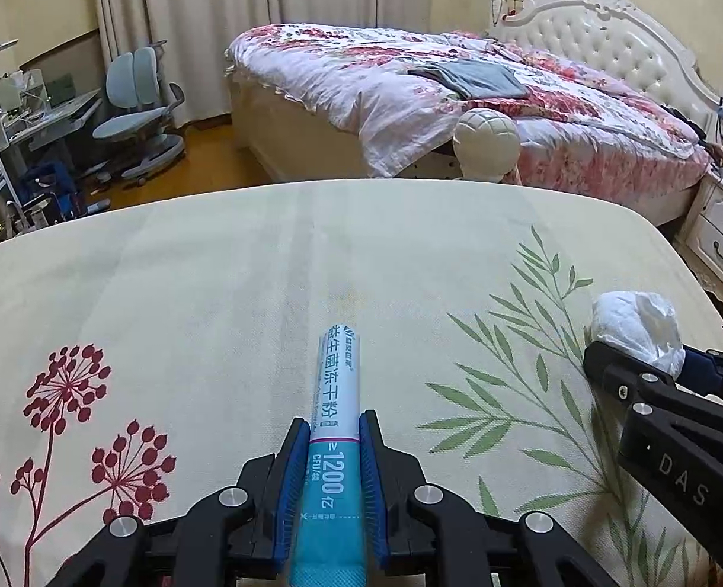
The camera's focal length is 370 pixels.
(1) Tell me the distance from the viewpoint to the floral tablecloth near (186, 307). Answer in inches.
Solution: 7 inches.
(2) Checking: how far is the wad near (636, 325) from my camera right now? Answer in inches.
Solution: 5 inches.
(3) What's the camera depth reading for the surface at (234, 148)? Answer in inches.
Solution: 78 inches.
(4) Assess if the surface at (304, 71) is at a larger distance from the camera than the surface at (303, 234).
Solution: Yes.
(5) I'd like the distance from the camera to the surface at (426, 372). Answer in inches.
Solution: 6 inches.
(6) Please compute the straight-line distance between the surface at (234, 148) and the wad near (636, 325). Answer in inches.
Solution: 88 inches.
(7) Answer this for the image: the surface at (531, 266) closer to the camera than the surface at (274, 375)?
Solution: No.
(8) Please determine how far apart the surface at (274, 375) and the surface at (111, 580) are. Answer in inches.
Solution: 4 inches.
